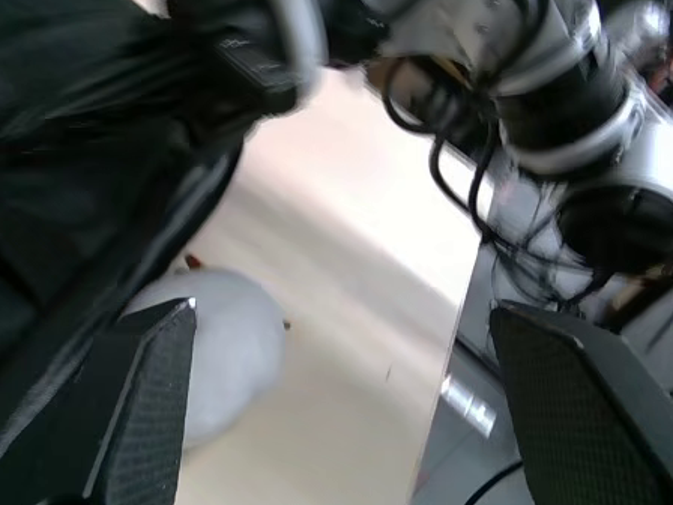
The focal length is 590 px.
Of the two, pixel (379, 20) and pixel (12, 161), which one is farther back? Answer in a sentence.
Answer: I'd go with pixel (379, 20).
Which is at a greater distance from the camera, pixel (331, 341) or pixel (95, 289)? Tell me briefly.
Answer: Pixel (331, 341), I'd say.
Estimate the distance between the camera and pixel (117, 224). Answer in a sentence.
Answer: That's 22.2 centimetres.
Report the point-to-point distance between pixel (331, 341) and pixel (117, 224). Answer in a sentence.
Answer: That's roughly 12.0 centimetres.
I'm trying to tell which is farther from the camera, pixel (218, 423) or pixel (582, 190). Tell me briefly.
Answer: Pixel (582, 190), I'd say.
